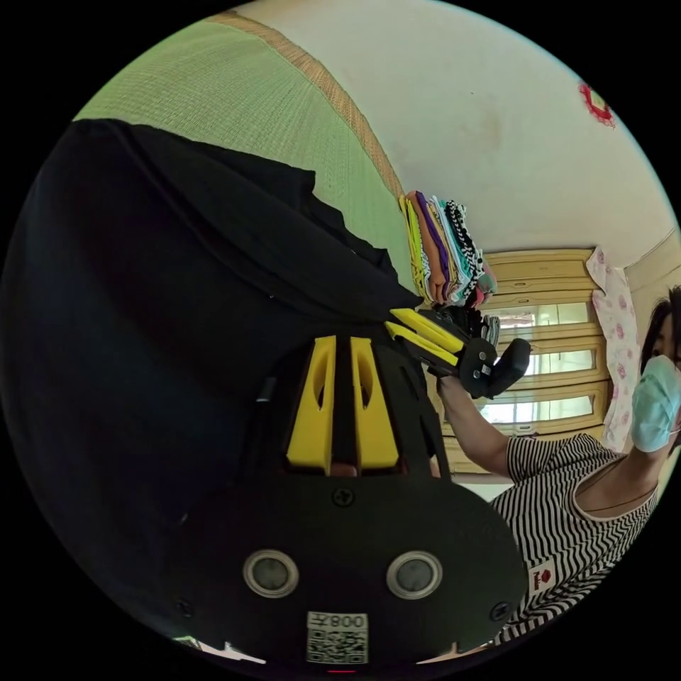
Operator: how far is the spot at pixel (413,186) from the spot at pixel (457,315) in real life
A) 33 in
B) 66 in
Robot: A) 33 in
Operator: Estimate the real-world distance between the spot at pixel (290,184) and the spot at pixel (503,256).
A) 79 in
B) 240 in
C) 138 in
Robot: A) 79 in
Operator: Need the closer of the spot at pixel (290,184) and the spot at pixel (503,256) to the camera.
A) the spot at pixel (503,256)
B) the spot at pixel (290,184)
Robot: B) the spot at pixel (290,184)
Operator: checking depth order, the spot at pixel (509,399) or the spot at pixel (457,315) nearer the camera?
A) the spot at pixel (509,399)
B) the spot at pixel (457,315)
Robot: B) the spot at pixel (457,315)
